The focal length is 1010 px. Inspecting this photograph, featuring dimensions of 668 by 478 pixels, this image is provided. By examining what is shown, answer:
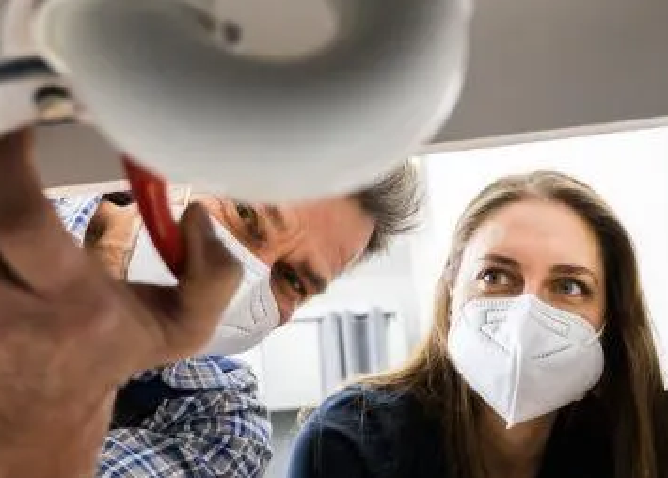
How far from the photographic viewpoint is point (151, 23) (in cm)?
31

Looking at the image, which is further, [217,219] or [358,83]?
[217,219]

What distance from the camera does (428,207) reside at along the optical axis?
2.54m

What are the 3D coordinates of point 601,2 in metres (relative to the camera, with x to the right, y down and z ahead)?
(0.20, -0.18, 0.79)

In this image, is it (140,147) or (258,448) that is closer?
(140,147)

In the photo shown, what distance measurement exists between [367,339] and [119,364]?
221 cm

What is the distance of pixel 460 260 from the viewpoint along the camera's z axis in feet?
4.09

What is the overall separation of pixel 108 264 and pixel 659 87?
17.9 inches

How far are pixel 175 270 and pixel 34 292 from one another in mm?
68

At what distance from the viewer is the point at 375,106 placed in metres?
0.30

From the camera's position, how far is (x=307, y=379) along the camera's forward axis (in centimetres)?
264

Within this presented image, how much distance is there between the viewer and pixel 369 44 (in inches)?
12.0

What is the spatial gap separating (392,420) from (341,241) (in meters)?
0.26

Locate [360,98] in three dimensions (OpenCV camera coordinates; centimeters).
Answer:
(1, -4, 30)

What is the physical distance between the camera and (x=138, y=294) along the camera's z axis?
0.47 m

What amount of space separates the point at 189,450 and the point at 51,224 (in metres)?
0.59

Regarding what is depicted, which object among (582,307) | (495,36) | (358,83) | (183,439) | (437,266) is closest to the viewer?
(358,83)

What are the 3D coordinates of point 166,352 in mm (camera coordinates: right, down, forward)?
(-81, 55, 481)

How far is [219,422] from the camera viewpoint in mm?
1002

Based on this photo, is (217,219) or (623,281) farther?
(623,281)

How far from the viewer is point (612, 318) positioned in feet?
4.02

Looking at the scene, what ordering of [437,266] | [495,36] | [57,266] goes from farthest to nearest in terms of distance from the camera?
[437,266], [495,36], [57,266]

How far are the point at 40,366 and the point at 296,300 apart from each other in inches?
24.1
